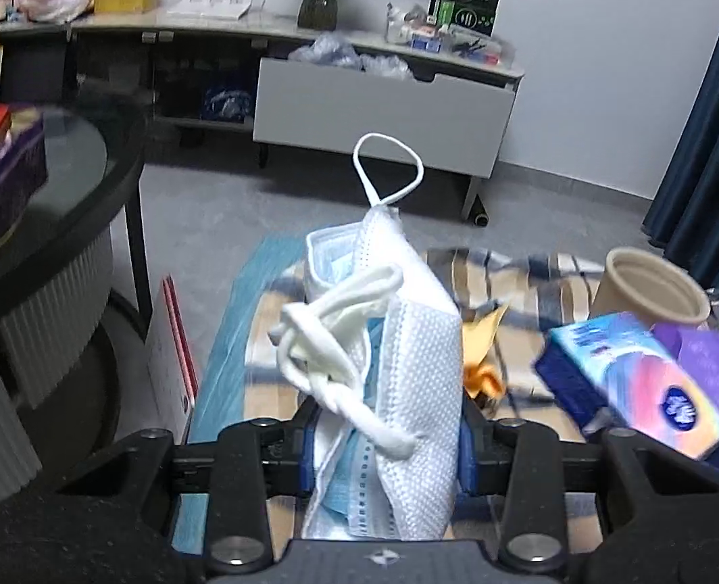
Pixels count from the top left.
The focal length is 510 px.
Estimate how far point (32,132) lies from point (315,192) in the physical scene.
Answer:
About 113.0 centimetres
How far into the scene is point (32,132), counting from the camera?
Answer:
About 34.9 centimetres
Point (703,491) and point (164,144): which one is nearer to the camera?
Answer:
Point (703,491)
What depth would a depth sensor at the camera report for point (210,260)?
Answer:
About 113.2 centimetres
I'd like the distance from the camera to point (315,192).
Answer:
About 145.7 centimetres
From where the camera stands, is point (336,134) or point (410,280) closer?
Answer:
Point (410,280)
